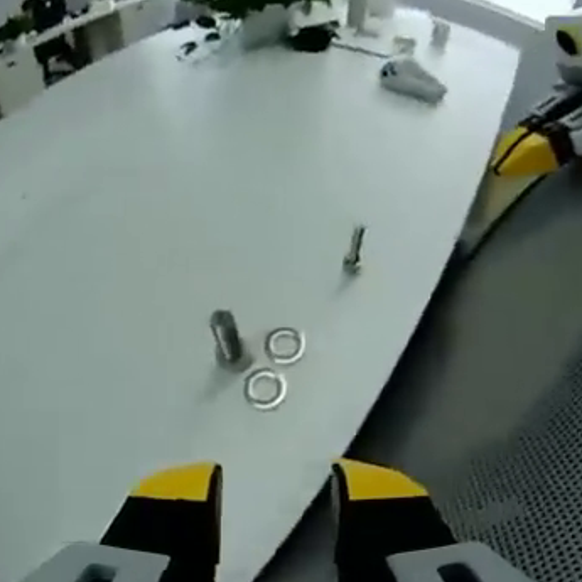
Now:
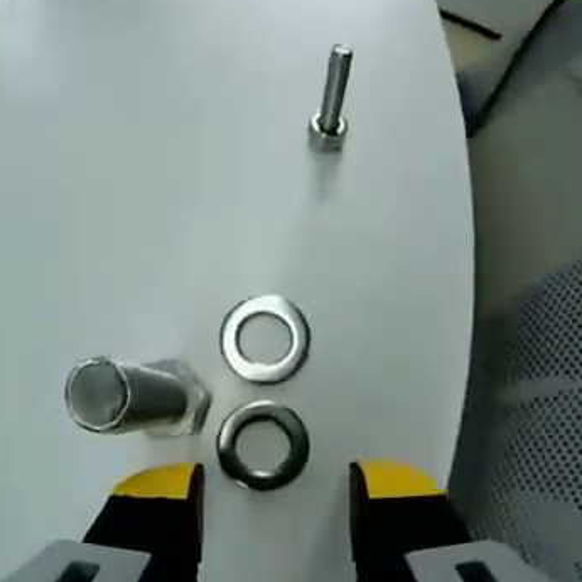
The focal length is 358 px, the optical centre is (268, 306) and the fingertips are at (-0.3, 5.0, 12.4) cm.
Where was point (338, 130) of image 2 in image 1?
[356, 263]
